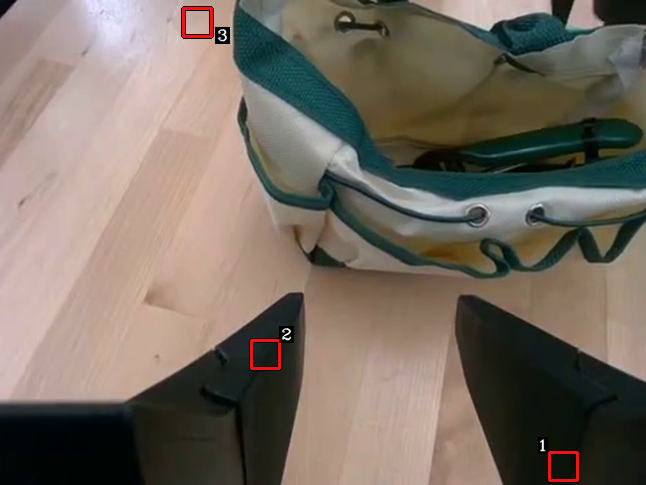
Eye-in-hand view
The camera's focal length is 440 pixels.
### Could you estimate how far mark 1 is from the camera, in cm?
6.2 centimeters

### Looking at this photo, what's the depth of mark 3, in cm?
38.4 centimeters

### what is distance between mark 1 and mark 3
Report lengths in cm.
41.9 centimeters

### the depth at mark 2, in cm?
7.3 centimeters

